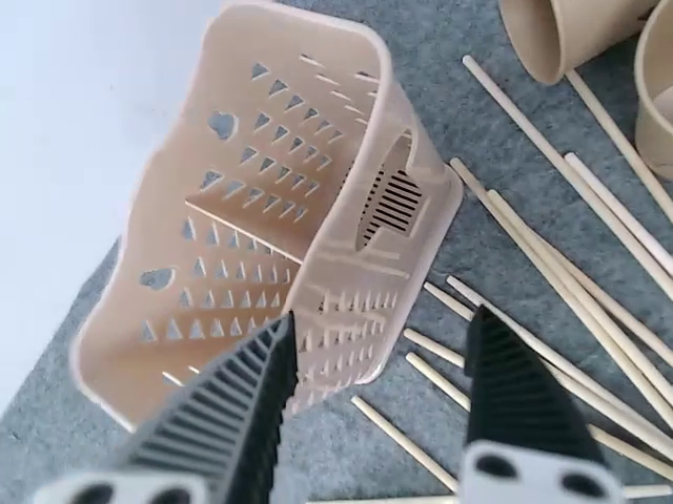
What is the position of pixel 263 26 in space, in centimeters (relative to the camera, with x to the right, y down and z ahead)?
(-2.8, -8.9, 18.6)

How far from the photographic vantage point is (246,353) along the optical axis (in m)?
0.110

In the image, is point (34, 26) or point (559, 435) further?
point (34, 26)

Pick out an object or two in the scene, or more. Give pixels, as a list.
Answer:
- beige perforated plastic basket (347,294)

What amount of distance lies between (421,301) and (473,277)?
0.111 feet

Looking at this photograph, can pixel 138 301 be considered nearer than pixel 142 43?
Yes

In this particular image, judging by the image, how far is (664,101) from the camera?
0.247 metres

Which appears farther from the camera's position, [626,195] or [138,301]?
[626,195]

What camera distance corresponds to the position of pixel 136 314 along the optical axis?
0.212 metres

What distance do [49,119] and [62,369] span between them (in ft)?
0.678

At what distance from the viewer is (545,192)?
0.264 m

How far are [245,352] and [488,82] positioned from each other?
23.8 cm

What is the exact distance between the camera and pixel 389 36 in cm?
31.2

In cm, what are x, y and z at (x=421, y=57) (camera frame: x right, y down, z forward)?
(5.4, -12.5, 30.1)

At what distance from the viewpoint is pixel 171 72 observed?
0.339m

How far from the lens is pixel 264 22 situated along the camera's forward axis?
183 mm

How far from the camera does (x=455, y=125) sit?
28.7cm

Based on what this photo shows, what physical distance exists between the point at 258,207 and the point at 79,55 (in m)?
0.150
